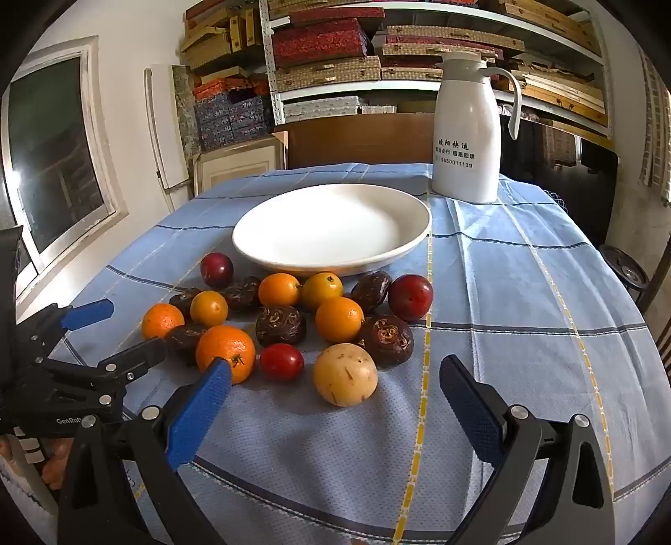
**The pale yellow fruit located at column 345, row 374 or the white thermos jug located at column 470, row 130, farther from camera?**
I think the white thermos jug.

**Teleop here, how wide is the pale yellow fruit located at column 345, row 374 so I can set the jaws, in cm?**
About 4.0cm, judging by the image.

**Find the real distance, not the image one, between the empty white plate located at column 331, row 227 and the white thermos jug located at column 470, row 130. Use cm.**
About 30.5cm, straight-line.

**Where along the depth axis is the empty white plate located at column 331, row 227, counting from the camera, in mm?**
359mm or so.

